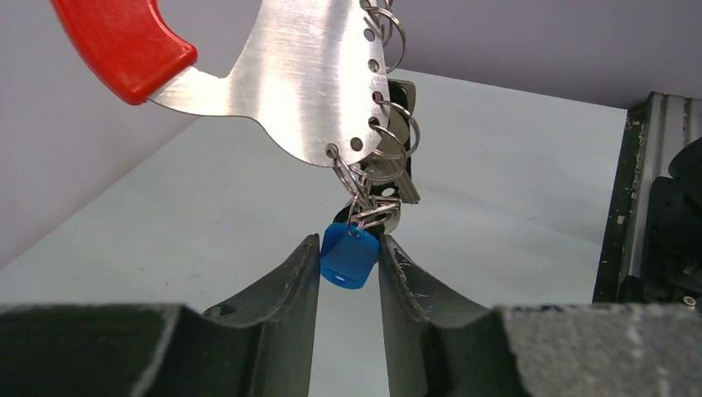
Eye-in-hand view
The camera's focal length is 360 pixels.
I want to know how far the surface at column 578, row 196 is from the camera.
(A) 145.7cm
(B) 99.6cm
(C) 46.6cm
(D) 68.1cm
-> C
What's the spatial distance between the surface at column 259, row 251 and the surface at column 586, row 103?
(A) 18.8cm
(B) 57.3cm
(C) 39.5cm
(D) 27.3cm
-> B
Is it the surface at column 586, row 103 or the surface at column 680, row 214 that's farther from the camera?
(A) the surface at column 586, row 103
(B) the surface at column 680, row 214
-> A
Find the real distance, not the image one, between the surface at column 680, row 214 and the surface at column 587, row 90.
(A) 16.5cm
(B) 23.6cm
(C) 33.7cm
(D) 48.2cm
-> C
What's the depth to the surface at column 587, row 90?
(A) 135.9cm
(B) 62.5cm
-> B
